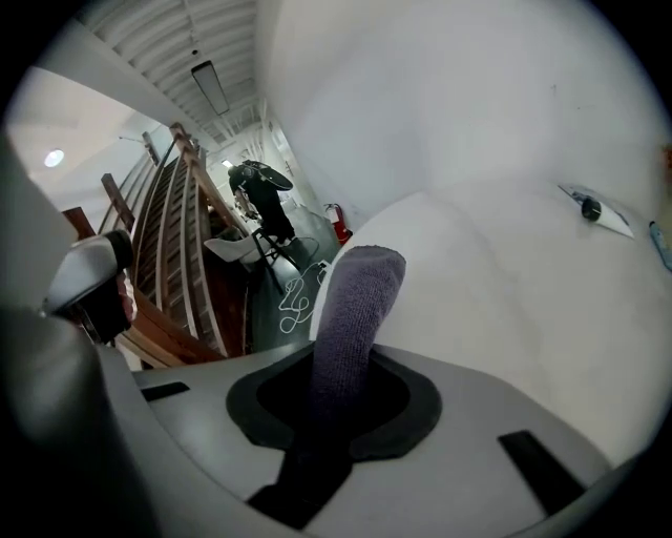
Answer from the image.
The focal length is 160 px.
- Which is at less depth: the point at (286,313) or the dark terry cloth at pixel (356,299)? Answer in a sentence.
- That would be the dark terry cloth at pixel (356,299).
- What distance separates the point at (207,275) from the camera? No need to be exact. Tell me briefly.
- Approximately 1.11 meters.
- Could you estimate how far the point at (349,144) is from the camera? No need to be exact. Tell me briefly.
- About 0.85 meters.
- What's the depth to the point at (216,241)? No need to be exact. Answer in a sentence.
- I'd say 1.06 meters.
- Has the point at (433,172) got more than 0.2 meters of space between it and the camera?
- yes
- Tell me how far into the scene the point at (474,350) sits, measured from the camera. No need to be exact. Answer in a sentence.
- That's 0.10 meters.
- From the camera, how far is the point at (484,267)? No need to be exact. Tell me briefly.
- Roughly 0.14 meters from the viewpoint.
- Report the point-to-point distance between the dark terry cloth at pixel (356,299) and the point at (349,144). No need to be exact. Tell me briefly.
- Straight line: 1.08 meters.
